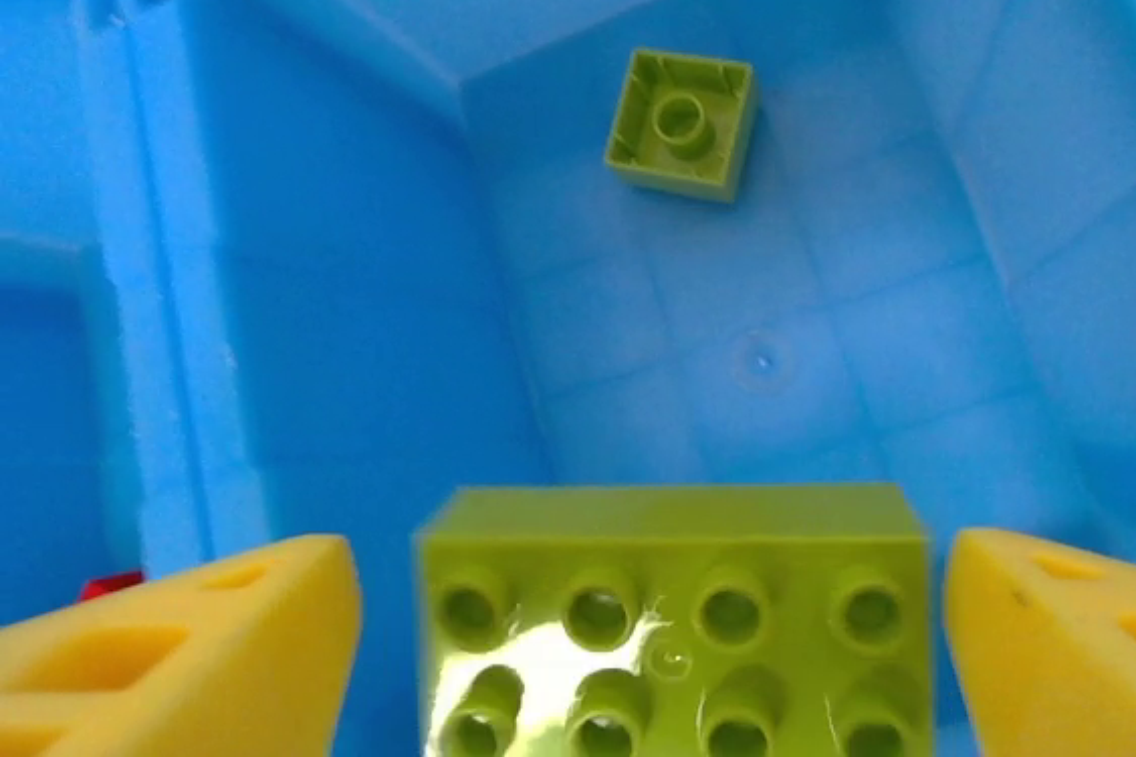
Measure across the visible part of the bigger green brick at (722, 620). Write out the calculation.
True span ≈ 5.5 cm
Opposite edges: (424, 620), (929, 620)
Span in pixels = 929 - 424 = 505 px
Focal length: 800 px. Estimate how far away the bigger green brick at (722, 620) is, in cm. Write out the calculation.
Distance from the camera = focal length * true span / span in pixels = 800 * 5.5 / 505 = 8.7 cm
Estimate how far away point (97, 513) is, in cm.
25.1
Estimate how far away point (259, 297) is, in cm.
13.0
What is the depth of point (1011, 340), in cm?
19.2
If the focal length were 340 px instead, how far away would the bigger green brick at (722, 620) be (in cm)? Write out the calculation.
Distance from the camera = focal length * true span / span in pixels = 340 * 5.5 / 505 = 3.7 cm
